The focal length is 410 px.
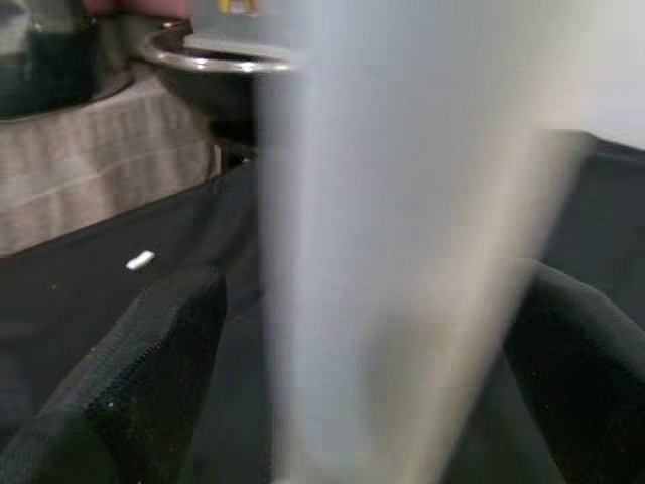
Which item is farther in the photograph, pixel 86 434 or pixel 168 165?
pixel 168 165

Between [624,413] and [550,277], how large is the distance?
1.04 inches

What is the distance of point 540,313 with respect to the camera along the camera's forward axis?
7.7cm

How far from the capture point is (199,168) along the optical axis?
881mm

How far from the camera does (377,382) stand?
0.08m

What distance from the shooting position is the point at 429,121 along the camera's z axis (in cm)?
5.9

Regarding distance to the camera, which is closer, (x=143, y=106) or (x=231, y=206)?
(x=231, y=206)

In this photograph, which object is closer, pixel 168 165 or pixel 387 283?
pixel 387 283

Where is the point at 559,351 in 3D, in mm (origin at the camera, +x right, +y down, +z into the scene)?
(42, 20, 72)

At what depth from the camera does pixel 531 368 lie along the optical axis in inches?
3.15

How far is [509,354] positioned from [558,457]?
0.066ft

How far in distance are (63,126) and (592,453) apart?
80.1 centimetres

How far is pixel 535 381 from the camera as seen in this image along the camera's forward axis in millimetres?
79

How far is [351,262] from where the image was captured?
6.9cm

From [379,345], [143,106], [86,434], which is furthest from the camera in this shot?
[143,106]

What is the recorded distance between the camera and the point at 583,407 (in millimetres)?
67

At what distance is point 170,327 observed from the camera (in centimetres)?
6.7

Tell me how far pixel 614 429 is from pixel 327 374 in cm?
4.7

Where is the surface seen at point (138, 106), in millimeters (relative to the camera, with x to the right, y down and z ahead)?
(-339, -243, 751)

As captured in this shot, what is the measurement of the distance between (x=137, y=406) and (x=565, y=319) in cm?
7.2

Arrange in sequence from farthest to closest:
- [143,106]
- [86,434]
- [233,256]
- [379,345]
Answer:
[143,106], [233,256], [379,345], [86,434]

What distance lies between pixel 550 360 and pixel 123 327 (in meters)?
0.07

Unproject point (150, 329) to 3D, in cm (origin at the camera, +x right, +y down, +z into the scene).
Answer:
(-2.8, 1.5, 6.6)
